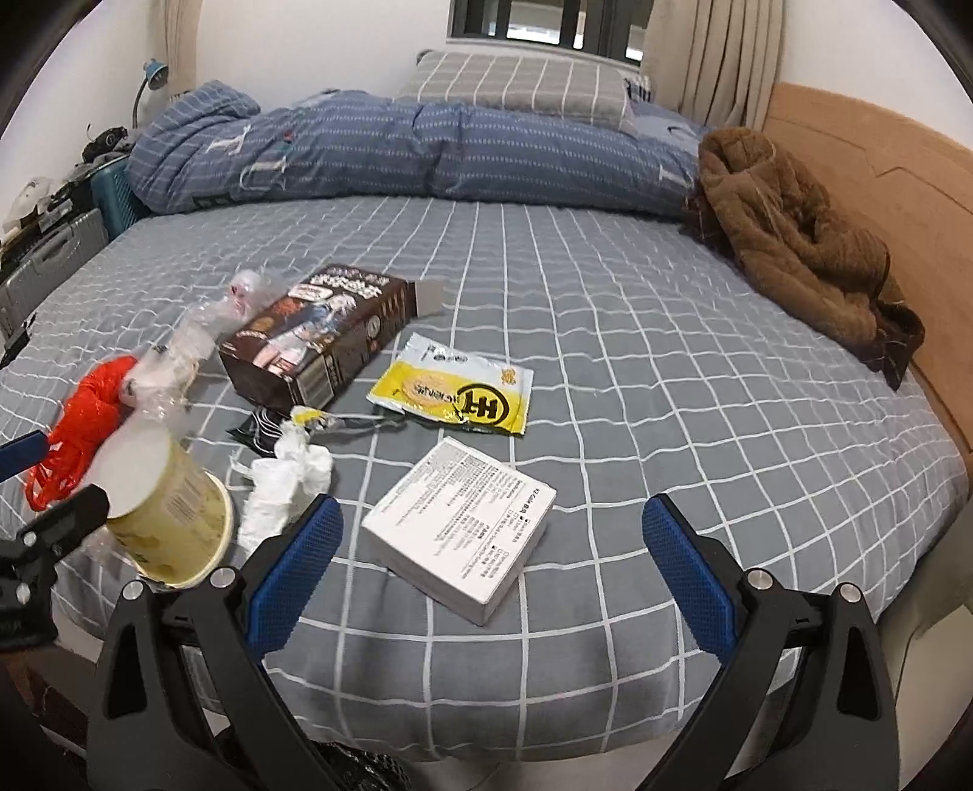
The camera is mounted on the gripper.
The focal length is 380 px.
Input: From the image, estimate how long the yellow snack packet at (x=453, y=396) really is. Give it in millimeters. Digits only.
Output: 111
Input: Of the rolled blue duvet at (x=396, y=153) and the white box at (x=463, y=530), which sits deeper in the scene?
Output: rolled blue duvet
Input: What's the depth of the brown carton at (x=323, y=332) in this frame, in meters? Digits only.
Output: 0.24
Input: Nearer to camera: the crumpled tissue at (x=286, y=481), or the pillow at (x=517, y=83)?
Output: crumpled tissue
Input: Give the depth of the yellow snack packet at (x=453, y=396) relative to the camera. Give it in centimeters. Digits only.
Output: 27
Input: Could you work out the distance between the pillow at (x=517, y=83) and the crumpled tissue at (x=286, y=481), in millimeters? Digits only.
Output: 996
